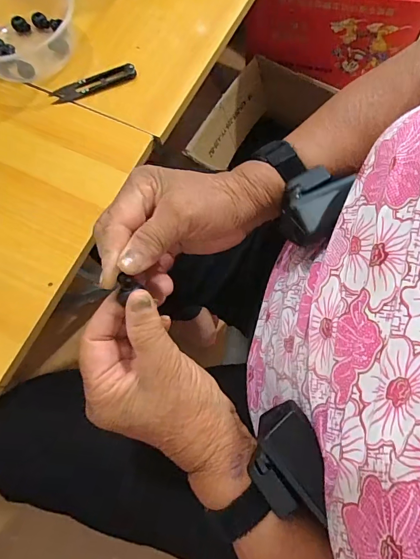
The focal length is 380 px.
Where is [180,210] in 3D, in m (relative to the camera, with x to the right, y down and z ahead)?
(-0.019, -0.046, 0.254)

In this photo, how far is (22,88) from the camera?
461 millimetres

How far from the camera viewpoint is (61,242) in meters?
0.408

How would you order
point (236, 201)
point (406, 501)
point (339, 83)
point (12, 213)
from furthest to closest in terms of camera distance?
point (339, 83)
point (12, 213)
point (236, 201)
point (406, 501)

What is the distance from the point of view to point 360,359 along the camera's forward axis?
0.602 feet

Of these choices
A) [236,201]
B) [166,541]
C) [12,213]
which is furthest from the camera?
[12,213]

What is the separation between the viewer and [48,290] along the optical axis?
0.395m

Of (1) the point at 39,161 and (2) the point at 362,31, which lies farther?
(2) the point at 362,31

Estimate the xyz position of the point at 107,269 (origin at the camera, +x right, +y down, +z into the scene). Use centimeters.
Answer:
(-6.4, -0.7, 25.0)

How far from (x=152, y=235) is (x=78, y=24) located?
0.387 m

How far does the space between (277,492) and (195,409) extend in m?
0.066

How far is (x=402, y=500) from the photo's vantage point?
150mm

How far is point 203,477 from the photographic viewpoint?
9.43 inches

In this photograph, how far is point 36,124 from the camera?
0.449m

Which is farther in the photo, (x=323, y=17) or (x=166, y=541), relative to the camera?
(x=323, y=17)

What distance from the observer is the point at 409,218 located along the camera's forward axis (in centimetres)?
18.3

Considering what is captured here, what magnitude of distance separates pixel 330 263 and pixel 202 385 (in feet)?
0.375

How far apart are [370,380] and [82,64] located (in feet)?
1.583

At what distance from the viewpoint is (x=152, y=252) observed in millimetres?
253

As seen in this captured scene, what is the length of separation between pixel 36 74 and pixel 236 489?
1.621ft

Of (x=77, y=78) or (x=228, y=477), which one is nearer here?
(x=228, y=477)

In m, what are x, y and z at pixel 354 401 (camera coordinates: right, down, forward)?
(0.071, 0.060, 0.181)

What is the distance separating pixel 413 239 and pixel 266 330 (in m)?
0.162
